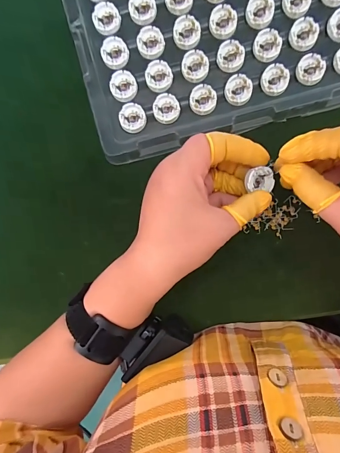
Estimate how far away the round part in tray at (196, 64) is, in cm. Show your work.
Edges: (195, 49), (195, 83)
Physical span ~ 2.9 cm
Apparent span = 83 - 49 = 34 px
Focal length ~ 300 px
Depth = focal length * physical span / apparent span = 300 * 2.9 / 34 = 25.6 cm
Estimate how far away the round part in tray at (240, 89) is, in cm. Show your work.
Edges: (238, 73), (238, 106)
Physical span ~ 2.9 cm
Apparent span = 106 - 73 = 33 px
Depth = focal length * physical span / apparent span = 300 * 2.9 / 33 = 26.4 cm
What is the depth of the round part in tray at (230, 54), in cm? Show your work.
Edges: (231, 39), (231, 73)
Physical span ~ 2.9 cm
Apparent span = 73 - 39 = 34 px
Depth = focal length * physical span / apparent span = 300 * 2.9 / 34 = 25.6 cm
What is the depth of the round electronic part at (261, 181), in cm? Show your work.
Edges: (244, 180), (275, 180)
Physical span ~ 2.4 cm
Apparent span = 275 - 244 = 31 px
Depth = focal length * physical span / apparent span = 300 * 2.4 / 31 = 23.2 cm
